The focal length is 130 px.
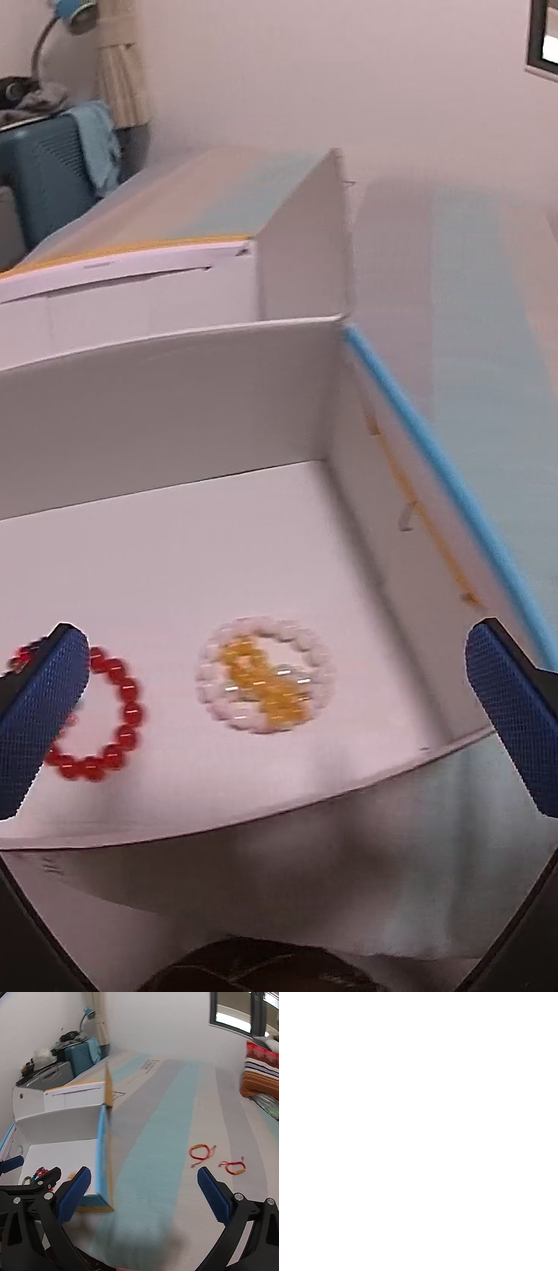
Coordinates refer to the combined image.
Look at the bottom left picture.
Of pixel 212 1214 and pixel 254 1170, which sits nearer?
pixel 212 1214

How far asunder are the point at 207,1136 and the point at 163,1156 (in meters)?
0.175

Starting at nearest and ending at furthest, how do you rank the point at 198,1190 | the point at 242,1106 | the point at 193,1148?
the point at 198,1190 → the point at 193,1148 → the point at 242,1106

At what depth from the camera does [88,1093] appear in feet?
1.736

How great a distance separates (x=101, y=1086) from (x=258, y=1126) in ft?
2.462

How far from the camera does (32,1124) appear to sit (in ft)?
1.055

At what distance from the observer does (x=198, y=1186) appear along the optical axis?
278 millimetres

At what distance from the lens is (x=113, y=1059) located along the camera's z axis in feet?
3.413

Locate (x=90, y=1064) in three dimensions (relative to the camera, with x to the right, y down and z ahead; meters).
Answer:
(-0.460, -0.617, 1.060)

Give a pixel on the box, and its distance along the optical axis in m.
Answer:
(56, 1125), 0.341 m

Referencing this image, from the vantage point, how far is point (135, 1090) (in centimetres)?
65.7

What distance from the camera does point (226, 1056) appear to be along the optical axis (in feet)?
2.723

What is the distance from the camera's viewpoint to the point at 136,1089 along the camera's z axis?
0.666m

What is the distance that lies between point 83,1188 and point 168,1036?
4.125ft

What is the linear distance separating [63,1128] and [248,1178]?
22.53 inches

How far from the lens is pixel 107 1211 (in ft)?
0.794

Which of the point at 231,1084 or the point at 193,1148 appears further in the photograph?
the point at 231,1084

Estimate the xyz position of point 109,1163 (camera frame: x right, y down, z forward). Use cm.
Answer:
(-7.5, 7.9, 31.8)
